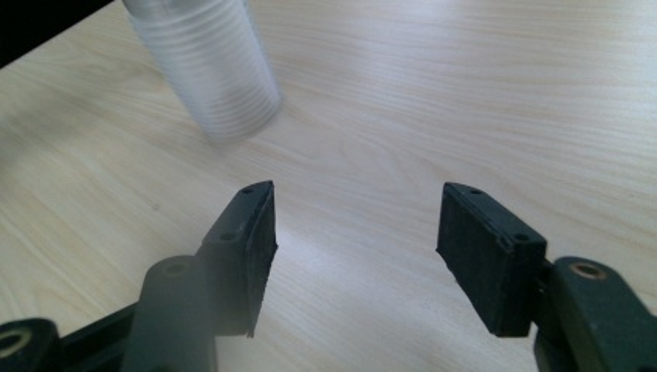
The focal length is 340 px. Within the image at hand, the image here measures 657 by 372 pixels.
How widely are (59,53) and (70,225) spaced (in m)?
0.323

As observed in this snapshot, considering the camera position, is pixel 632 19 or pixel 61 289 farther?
pixel 632 19

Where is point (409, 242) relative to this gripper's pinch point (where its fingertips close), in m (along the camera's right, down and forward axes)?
(0.034, 0.023, 0.062)

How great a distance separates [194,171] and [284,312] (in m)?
0.128

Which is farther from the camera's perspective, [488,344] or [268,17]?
[268,17]

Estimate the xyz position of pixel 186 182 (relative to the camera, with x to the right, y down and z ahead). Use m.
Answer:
(-0.099, -0.002, 0.236)

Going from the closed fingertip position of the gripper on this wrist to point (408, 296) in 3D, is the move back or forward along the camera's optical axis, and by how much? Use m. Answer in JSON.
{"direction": "forward", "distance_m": 0.046}

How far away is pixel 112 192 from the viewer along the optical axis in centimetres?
24.6

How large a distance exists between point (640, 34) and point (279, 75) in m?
0.265

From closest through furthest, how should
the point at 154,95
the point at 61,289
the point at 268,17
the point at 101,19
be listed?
1. the point at 61,289
2. the point at 154,95
3. the point at 268,17
4. the point at 101,19

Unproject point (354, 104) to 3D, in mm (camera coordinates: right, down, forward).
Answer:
(19, -60, 249)

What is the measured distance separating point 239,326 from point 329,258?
10.5 cm

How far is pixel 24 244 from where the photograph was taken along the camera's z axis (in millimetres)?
232

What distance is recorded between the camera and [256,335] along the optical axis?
0.162 meters

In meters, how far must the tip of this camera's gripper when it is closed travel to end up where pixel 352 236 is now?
0.075

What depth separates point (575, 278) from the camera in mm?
63

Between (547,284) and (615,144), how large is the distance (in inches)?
6.57

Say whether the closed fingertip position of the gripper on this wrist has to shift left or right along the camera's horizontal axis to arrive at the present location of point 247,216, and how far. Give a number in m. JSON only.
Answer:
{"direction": "left", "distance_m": 0.028}

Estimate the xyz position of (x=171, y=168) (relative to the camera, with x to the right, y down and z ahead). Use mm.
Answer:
(-116, -13, 248)

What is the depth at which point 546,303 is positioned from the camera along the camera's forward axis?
0.225 feet

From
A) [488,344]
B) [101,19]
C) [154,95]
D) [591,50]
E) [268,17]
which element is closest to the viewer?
[488,344]

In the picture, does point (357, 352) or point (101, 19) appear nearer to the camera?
point (357, 352)

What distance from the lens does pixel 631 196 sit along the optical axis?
0.543ft

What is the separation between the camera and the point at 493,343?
140mm

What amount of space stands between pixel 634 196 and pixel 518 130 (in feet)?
0.213

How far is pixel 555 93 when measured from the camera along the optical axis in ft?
0.707

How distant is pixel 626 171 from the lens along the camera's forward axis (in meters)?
0.174
